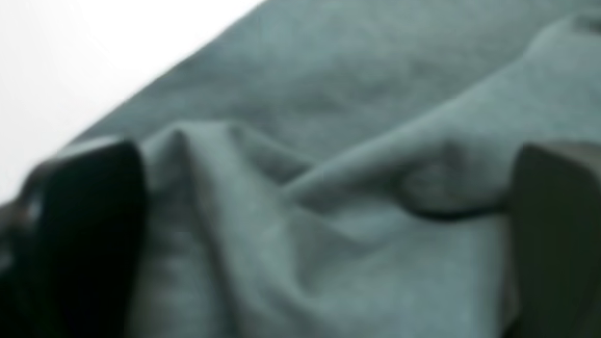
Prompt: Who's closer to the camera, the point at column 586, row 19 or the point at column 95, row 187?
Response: the point at column 95, row 187

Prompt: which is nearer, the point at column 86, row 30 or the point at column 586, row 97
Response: the point at column 586, row 97

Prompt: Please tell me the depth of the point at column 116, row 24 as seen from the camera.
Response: 15.0 cm

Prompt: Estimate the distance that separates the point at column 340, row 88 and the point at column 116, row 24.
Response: 6.4 cm

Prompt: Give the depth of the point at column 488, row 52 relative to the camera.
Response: 12.7 cm

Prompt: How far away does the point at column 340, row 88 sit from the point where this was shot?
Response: 12.5 cm

